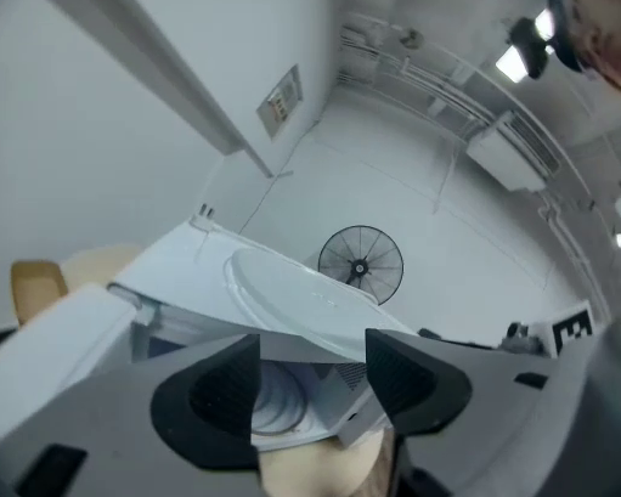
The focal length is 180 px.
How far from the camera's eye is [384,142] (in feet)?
6.020

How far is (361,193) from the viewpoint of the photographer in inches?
73.08

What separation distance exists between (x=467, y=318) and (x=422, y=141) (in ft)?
7.217

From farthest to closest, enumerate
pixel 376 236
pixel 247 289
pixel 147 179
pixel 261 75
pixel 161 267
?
pixel 376 236, pixel 261 75, pixel 147 179, pixel 247 289, pixel 161 267

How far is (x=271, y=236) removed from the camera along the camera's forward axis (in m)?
1.899

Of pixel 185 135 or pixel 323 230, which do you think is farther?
pixel 323 230

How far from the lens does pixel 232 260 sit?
0.212m

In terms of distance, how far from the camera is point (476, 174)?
170.1 centimetres

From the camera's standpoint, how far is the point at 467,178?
5.654ft

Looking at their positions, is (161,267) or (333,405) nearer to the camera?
(161,267)

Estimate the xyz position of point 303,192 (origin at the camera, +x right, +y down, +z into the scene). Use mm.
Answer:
(-78, -594, 1892)

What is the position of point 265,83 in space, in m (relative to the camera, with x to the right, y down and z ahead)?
(-0.307, -1.109, 0.954)

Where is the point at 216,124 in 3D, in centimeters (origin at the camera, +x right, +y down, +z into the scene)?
(-62.8, -82.3, 100.0)

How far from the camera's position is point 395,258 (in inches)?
61.93

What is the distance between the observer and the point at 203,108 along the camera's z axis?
0.833 m

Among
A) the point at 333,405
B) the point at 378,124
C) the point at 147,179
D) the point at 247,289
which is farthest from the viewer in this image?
the point at 378,124

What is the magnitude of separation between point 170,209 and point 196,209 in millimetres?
246

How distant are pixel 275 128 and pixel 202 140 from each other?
69.4 centimetres

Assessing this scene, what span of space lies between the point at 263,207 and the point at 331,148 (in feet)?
3.293

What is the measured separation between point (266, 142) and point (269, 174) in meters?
0.409

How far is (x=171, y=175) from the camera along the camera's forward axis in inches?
36.37

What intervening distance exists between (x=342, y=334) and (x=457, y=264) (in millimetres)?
2273
